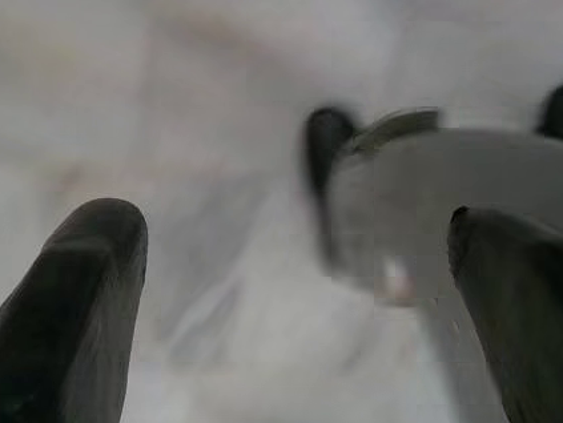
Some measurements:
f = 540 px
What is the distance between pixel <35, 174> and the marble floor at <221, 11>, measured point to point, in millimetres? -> 264 millimetres
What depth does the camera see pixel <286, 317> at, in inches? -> 24.1 inches
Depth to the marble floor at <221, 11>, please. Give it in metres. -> 0.528 metres
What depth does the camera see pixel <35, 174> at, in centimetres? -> 56.3 centimetres
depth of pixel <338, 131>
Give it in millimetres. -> 554 millimetres
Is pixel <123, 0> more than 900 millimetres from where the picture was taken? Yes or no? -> No
